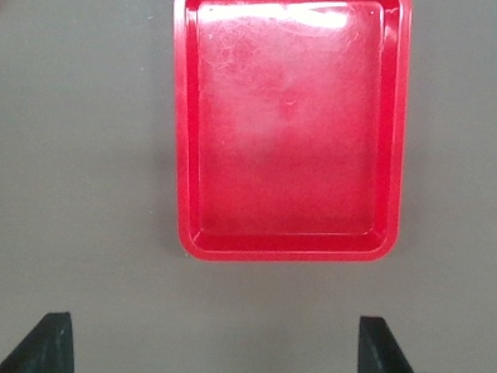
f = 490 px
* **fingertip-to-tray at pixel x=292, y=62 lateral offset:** Right 6.2 centimetres
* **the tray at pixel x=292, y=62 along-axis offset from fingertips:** 42.5 centimetres
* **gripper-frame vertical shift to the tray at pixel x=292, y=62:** Up 11.4 centimetres
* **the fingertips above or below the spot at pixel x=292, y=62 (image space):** Below
